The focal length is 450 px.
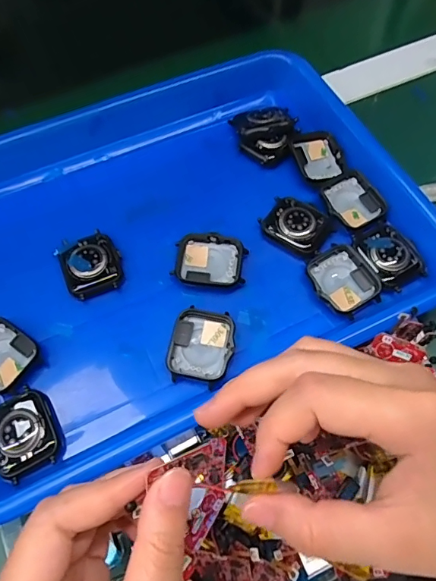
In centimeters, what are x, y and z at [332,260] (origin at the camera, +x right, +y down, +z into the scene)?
(7.6, -2.0, 30.2)

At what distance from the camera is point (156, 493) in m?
0.161

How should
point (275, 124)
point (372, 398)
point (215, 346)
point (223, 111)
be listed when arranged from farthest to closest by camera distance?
point (223, 111)
point (275, 124)
point (215, 346)
point (372, 398)

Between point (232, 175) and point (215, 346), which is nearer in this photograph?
point (215, 346)

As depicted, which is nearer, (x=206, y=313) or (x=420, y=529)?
(x=420, y=529)

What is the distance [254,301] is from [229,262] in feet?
0.101

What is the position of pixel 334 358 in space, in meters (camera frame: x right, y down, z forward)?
(0.047, 0.028, 0.185)

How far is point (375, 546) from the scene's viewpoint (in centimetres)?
15.9

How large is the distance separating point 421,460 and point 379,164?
0.744 feet

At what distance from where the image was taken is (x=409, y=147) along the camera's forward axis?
447 millimetres

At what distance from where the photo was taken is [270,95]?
37.8 centimetres

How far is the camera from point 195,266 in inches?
11.86

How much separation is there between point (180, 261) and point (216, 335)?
5.5 centimetres

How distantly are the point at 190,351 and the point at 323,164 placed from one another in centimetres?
17.7

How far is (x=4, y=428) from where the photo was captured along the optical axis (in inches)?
9.75

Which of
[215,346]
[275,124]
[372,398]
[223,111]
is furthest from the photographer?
[223,111]

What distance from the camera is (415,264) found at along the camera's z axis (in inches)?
11.68

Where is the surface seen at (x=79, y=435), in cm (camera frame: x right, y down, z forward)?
(-7.9, 8.3, 25.8)

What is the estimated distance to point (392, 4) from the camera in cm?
86.8

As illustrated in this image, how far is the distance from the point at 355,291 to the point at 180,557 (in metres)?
0.194

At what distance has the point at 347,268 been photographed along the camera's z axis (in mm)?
301

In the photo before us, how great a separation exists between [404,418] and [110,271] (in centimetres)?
20.0

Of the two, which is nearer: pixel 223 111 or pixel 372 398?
pixel 372 398
